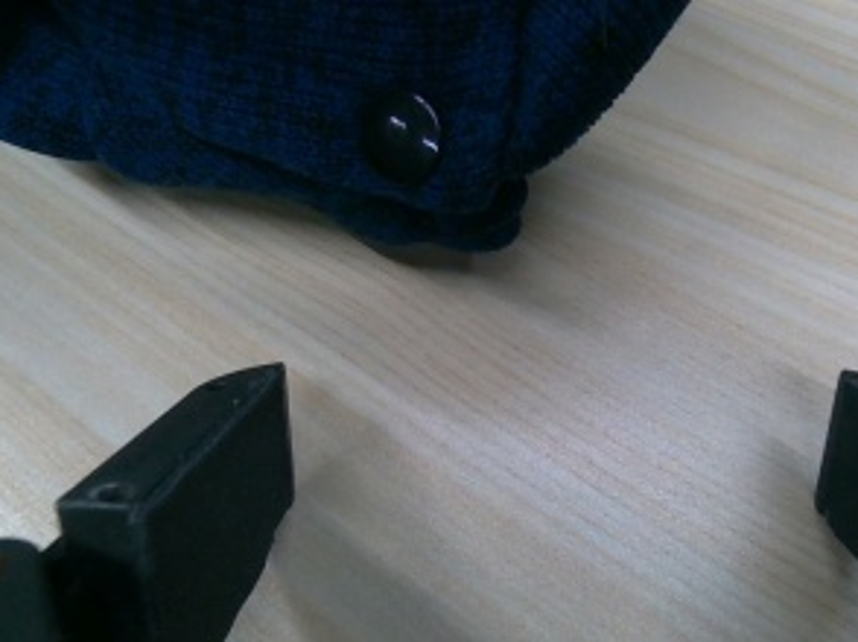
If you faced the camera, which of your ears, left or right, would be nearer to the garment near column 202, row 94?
Right
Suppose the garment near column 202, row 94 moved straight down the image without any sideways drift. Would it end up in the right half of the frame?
No
